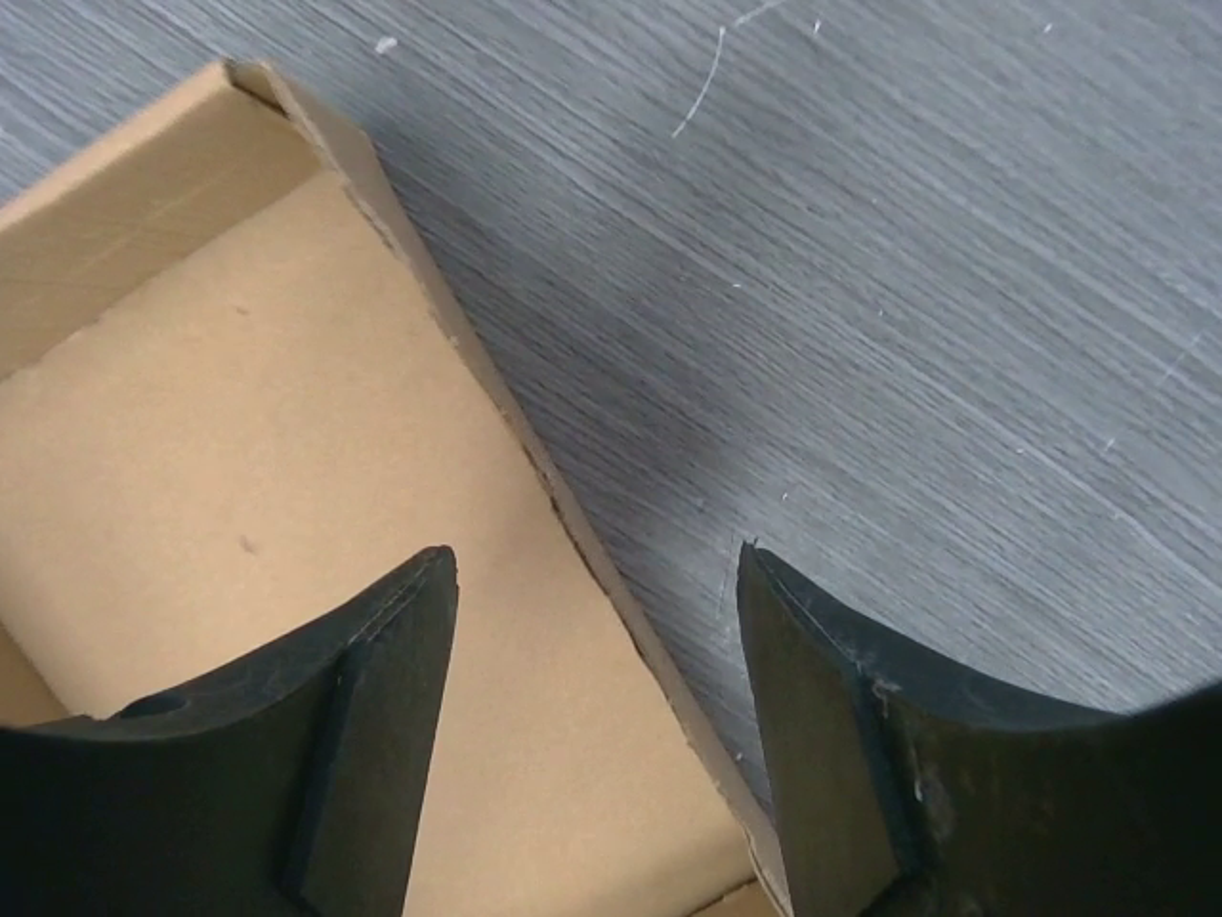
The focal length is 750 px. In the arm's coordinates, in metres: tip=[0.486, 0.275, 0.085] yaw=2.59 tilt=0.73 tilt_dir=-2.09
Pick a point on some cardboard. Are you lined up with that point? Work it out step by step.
Cardboard: pixel (256, 405)
Spot straight below the gripper: (599, 496)
Error right in the image ≈ -0.099 m
Error up in the image ≈ 0.026 m
Image right, in the arm's axes = (cos(yaw), sin(yaw)) = (cos(2.59), sin(2.59)) = (-0.852, 0.524)
Image up, in the arm's axes = (-sin(yaw), cos(yaw)) = (-0.524, -0.852)
Move = error right * image right + error up * image up = -0.099 * (-0.852, 0.524) + 0.026 * (-0.524, -0.852) = (0.071, -0.074) m
Target = tip + move = (0.486, 0.275) + (0.071, -0.074) = (0.557, 0.201) m
Length of the move = sqrt(0.071^2 + (-0.074)^2) = 0.103 m
Lined up (within 0.02 m)? 0.103 >= 0.02, so no
